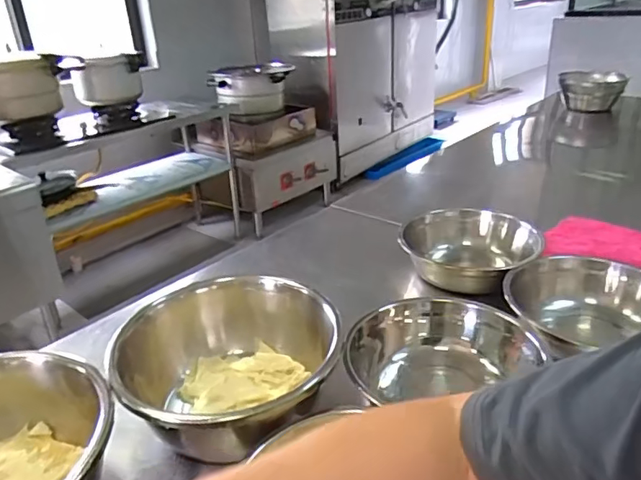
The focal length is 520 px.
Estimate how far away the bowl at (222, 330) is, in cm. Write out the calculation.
Edge pixels: (105, 361), (337, 361)
Real size ≈ 32.8 cm
Apparent size = 337 - 105 = 232 px
Depth = focal length · real size / apparent size = 520 · 32.8 / 232 = 73.5 cm
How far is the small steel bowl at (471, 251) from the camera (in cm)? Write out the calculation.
Edge pixels: (398, 239), (540, 254)
Real size ≈ 28.3 cm
Apparent size = √((540 - 398)² + (254 - 239)²) = 143 px
Depth = focal length · real size / apparent size = 520 · 28.3 / 143 = 102.9 cm
